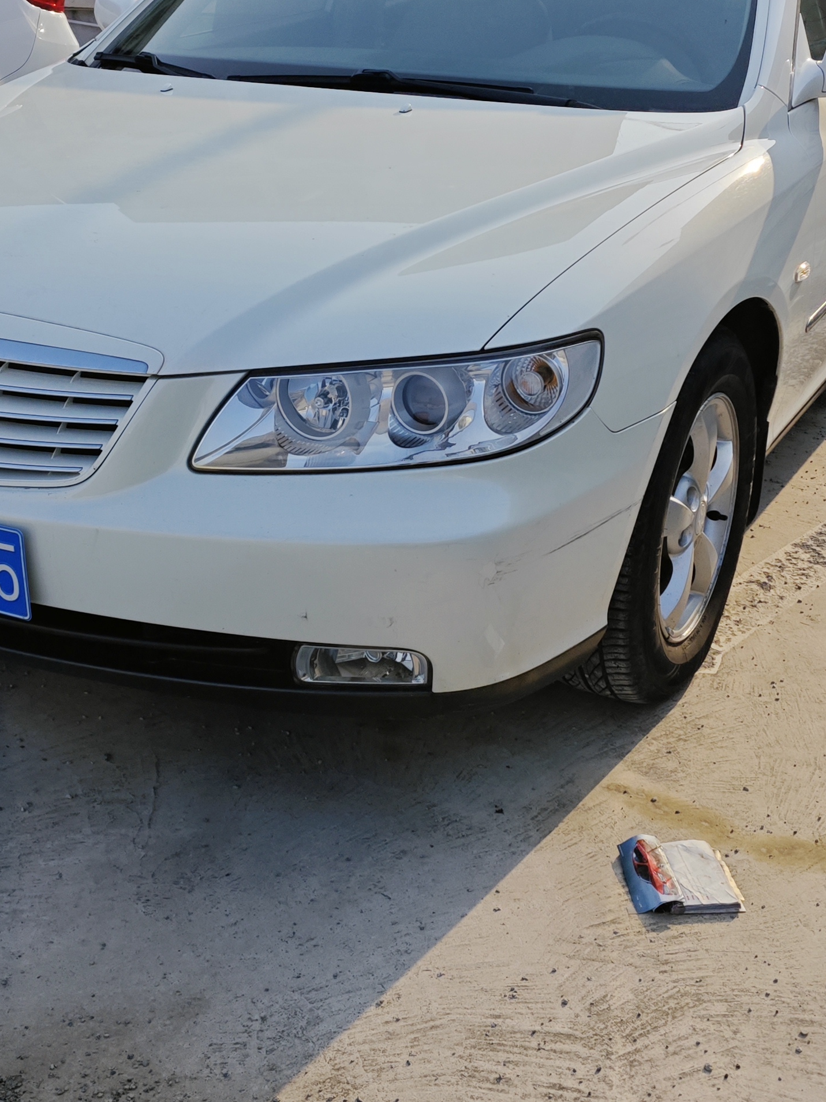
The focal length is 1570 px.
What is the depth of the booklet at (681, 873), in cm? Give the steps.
Endpoints: (622, 875), (730, 876)
Physical size ≈ 15.8 cm
Apparent size = √((730 − 622)² + (876 − 875)²) = 108 px
Depth = focal length × physical size / apparent size = 1570 × 15.8 / 108 = 229.7 cm
